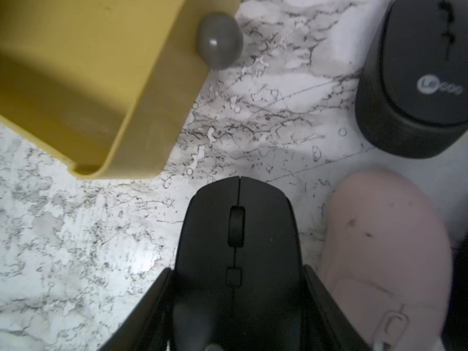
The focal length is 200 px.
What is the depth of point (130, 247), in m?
0.15
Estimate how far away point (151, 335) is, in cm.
6.8
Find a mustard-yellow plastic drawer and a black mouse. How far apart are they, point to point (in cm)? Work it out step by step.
Mustard-yellow plastic drawer: at (89, 73), depth ≈ 16.5 cm
Black mouse: at (237, 306), depth ≈ 7.4 cm
Offset across the image ≈ 17.3 cm
Depth offset = 16.5 − 7.4 = 9.1 cm
Distance = √(offset across the image² + depth offset²) = √(17.3² + 9.1²) = 19.5 cm
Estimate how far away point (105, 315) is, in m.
0.15
